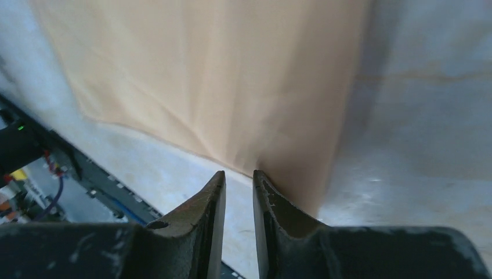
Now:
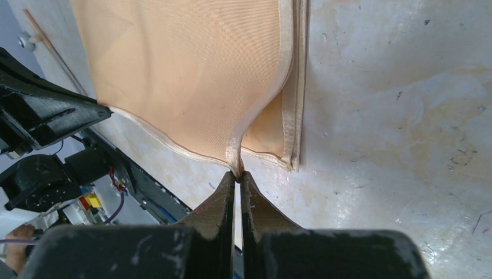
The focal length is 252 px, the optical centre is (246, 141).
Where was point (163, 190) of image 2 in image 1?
[120, 186]
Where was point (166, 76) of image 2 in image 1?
[137, 80]
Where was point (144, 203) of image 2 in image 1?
[93, 192]
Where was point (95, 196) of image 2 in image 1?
[20, 168]
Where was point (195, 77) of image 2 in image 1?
[183, 95]
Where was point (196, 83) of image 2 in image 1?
[182, 101]
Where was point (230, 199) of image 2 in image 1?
on the gripper
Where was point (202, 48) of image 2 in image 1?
[198, 67]
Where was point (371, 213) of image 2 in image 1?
hidden
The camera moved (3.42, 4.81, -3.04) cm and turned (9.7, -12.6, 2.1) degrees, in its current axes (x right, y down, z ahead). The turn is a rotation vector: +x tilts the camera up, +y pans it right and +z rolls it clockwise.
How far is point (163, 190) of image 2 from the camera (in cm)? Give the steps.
Same point in image 1: (120, 186)
Lens distortion: small
Corrected for the turn = (120, 186) rotated by (-9.7, 12.6, -2.1) degrees = (182, 230)
Parallax in y = 230 - 190 = 40 px
Pixels from centre = 230 - 141 = 89 px
Depth = (focal length × move down - pixels from centre × move ahead) / parallax = (252 × 4.81 - 89 × (-3.04)) / 40 = (1212.12 - (-270.56)) / 40 = 1482.68 / 40 = 37.1 cm
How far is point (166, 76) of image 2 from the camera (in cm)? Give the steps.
Same point in image 1: (137, 80)
Lens distortion: small
Corrected for the turn = (137, 80) rotated by (-9.7, 12.6, -2.1) degrees = (199, 129)
Parallax in y = 129 - 76 = 53 px
Pixels from centre = 129 - 141 = -12 px
Depth = (focal length × move down - pixels from centre × move ahead) / parallax = (252 × 4.81 - (-12) × (-3.04)) / 53 = (1212.12 - 36.48) / 53 = 1175.64 / 53 = 22.2 cm
